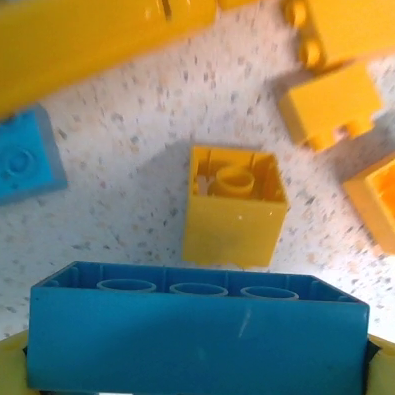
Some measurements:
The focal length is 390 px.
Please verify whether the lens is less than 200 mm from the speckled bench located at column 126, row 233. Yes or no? yes
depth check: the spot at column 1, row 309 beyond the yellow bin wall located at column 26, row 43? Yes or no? yes
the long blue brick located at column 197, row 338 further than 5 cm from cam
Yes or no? yes
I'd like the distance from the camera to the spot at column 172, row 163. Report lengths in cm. 15.1 cm
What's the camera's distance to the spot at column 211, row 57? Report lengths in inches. 6.1 in
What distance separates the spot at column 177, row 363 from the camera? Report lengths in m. 0.069 m
